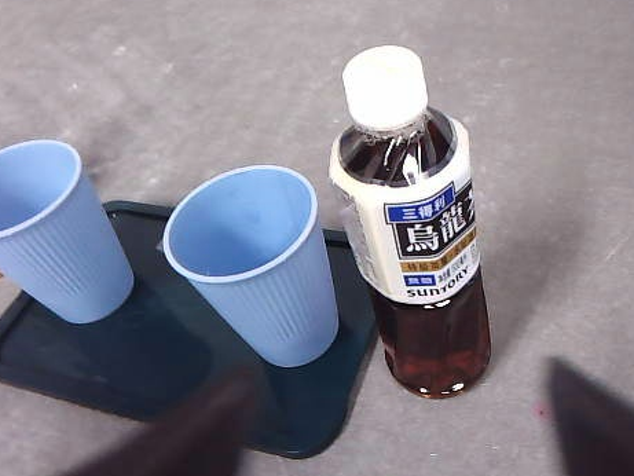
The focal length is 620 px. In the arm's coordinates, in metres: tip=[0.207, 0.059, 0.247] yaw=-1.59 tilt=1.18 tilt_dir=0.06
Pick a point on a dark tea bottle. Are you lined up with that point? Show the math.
Dark tea bottle: pixel (414, 224)
Going straight down, the gripper lands: below the image
Error right in the image: about -0.007 m
Error up in the image: about 0.120 m
Image right, in the arm's axes = (cos(yaw), sin(yaw)) = (cos(-1.59), sin(-1.59)) = (-0.019, -1.000)
Image up, in the arm's axes = (-sin(yaw), cos(yaw)) = (1.000, -0.019)
Move = error right * image right + error up * image up = -0.007 * (-0.019, -1.000) + 0.120 * (1.000, -0.019) = (0.120, 0.005) m
New position = tip + move = (0.207, 0.059) + (0.120, 0.005) = (0.327, 0.064) m
Length of the move = sqrt(0.120^2 + 0.005^2) = 0.120 m
Lined up (within 0.02 m)? 0.120 >= 0.02, so no
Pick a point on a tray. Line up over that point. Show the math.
Tray: pixel (127, 365)
Going straight down, the gripper lands: below the image
Error right in the image: about -0.214 m
Error up in the image: about 0.158 m
Image right, in the arm's axes = (cos(yaw), sin(yaw)) = (cos(-1.59), sin(-1.59)) = (-0.019, -1.000)
Image up, in the arm's axes = (-sin(yaw), cos(yaw)) = (1.000, -0.019)
Move = error right * image right + error up * image up = -0.214 * (-0.019, -1.000) + 0.158 * (1.000, -0.019) = (0.162, 0.211) m
New position = tip + move = (0.207, 0.059) + (0.162, 0.211) = (0.369, 0.270) m
Length of the move = sqrt(0.162^2 + 0.211^2) = 0.266 m
Already lined up (within 0.02 m)? 0.266 >= 0.02, so no
